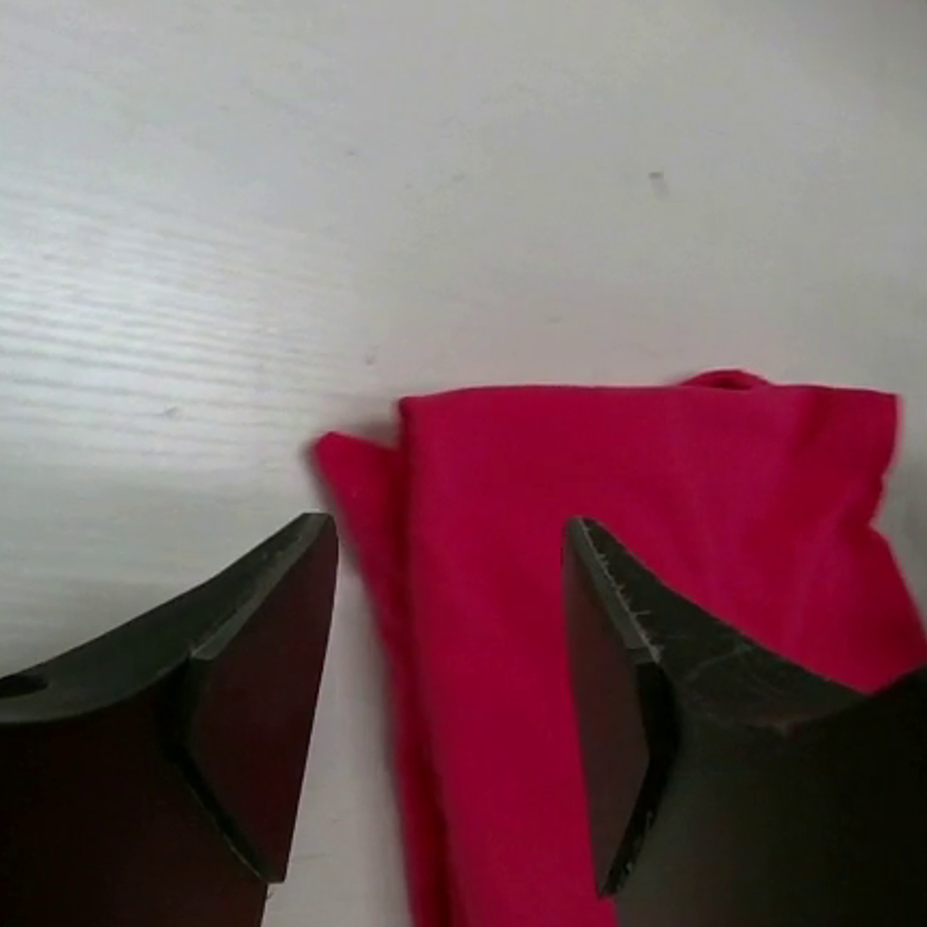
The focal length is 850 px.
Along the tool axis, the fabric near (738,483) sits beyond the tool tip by 0.103 metres.
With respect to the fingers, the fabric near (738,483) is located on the right.
